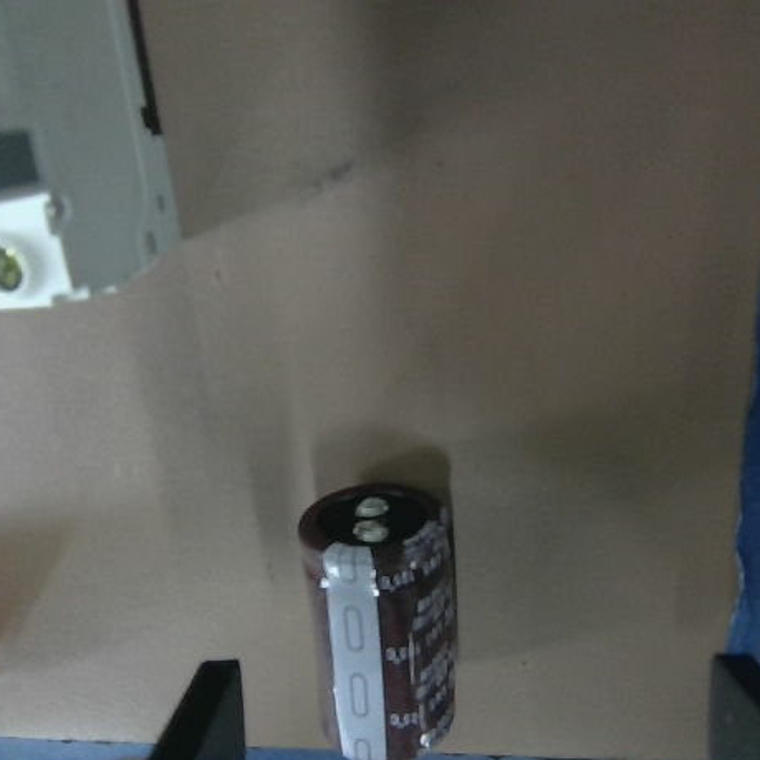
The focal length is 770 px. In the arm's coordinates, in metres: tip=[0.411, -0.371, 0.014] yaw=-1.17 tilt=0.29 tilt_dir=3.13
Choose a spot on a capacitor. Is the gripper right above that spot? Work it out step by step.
Capacitor: pixel (378, 547)
Where the gripper would land: (473, 617)
Gap right in the image ≈ -0.019 m
Gap up in the image ≈ 0.033 m
Image right, in the arm's axes = (cos(yaw), sin(yaw)) = (cos(-1.17), sin(-1.17)) = (0.390, -0.921)
Image up, in the arm's axes = (-sin(yaw), cos(yaw)) = (0.921, 0.390)
Move = gap right * image right + gap up * image up = -0.019 * (0.390, -0.921) + 0.033 * (0.921, 0.390) = (0.023, 0.030) m
Goal = tip + move = (0.411, -0.371) + (0.023, 0.030) = (0.434, -0.341) m
Distance to move = sqrt(0.023^2 + 0.030^2) = 0.038 m
Lined up (within 0.02 m)? 0.038 >= 0.02, so no
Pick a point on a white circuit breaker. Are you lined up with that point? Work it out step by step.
White circuit breaker: pixel (25, 194)
Where the gripper would land: (473, 617)
Gap right in the image ≈ -0.061 m
Gap up in the image ≈ 0.101 m
Image right, in the arm's axes = (cos(yaw), sin(yaw)) = (cos(-1.17), sin(-1.17)) = (0.390, -0.921)
Image up, in the arm's axes = (-sin(yaw), cos(yaw)) = (0.921, 0.390)
Move = gap right * image right + gap up * image up = -0.061 * (0.390, -0.921) + 0.101 * (0.921, 0.390) = (0.069, 0.096) m
Goal = tip + move = (0.411, -0.371) + (0.069, 0.096) = (0.480, -0.275) m
Distance to move = sqrt(0.069^2 + 0.096^2) = 0.118 m
Lined up (within 0.02 m)? 0.118 >= 0.02, so no
